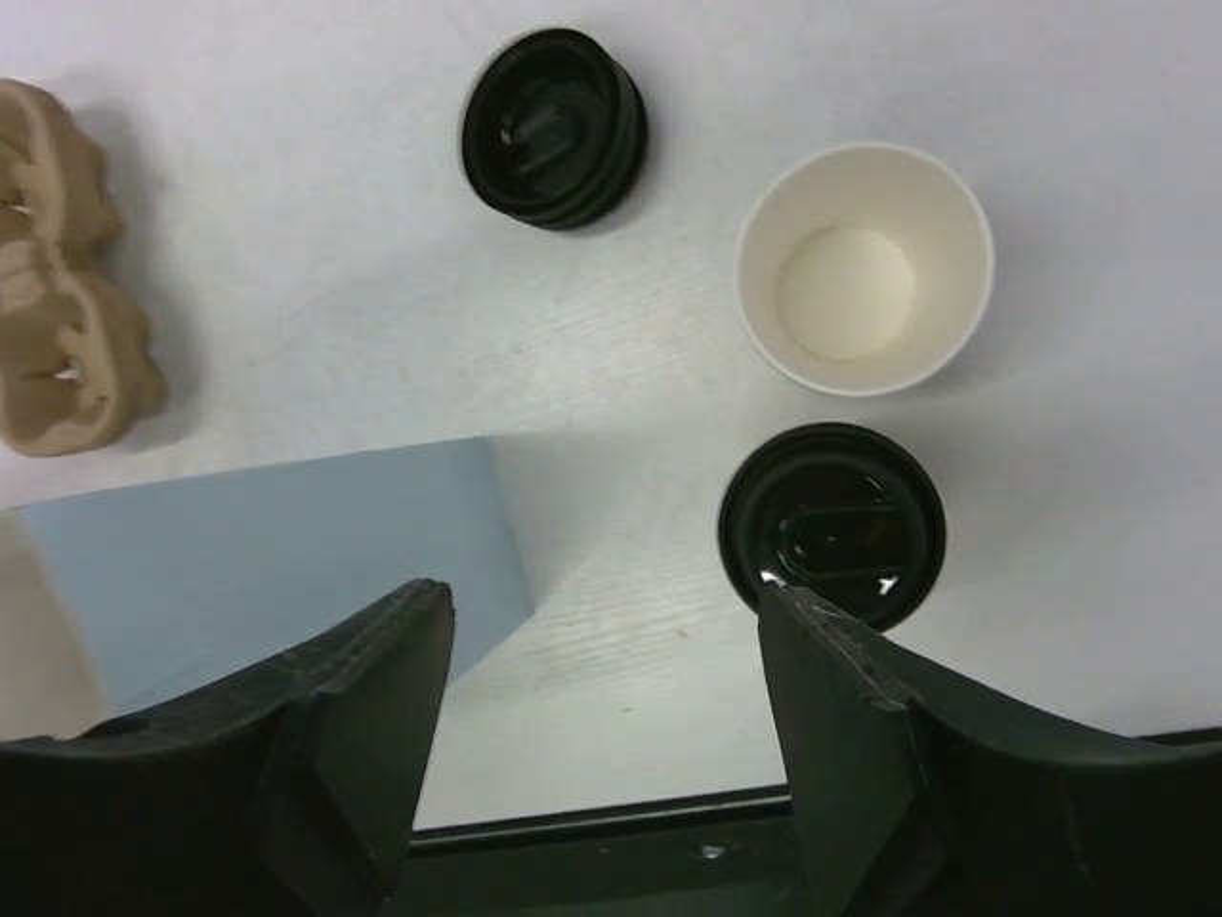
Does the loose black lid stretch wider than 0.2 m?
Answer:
No
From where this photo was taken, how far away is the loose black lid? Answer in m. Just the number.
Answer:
0.369
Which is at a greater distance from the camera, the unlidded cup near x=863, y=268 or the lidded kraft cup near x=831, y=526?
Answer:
unlidded cup
